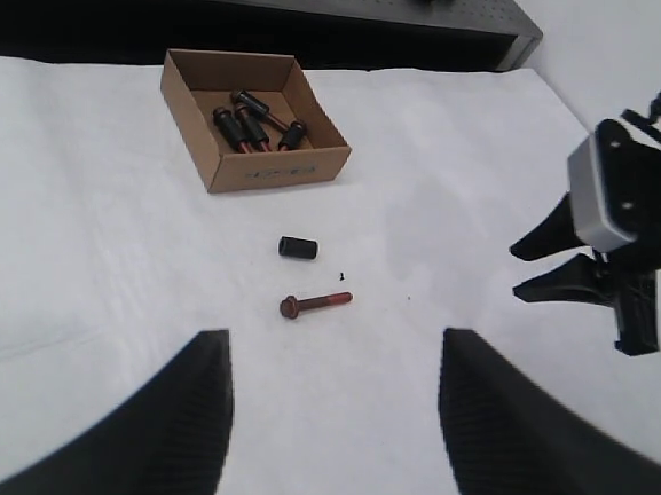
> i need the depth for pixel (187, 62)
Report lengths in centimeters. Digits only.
57.3
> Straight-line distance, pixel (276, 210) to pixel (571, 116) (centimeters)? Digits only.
61.0
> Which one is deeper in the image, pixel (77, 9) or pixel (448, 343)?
pixel (77, 9)
